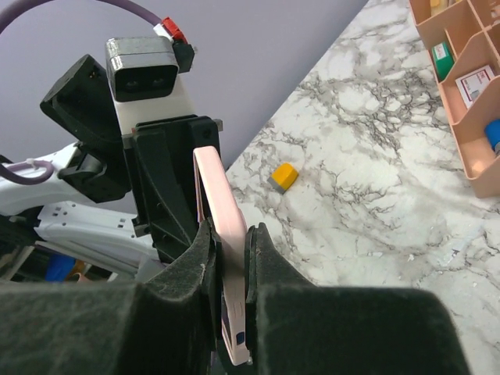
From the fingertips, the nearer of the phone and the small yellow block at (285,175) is the phone.
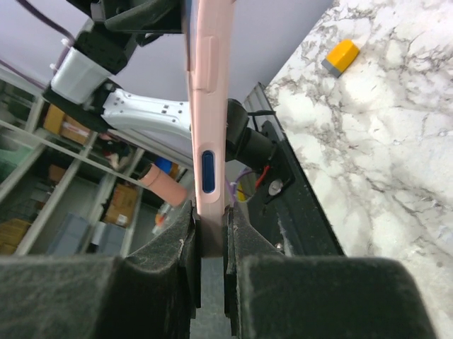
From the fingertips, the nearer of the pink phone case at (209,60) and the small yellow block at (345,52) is the pink phone case.
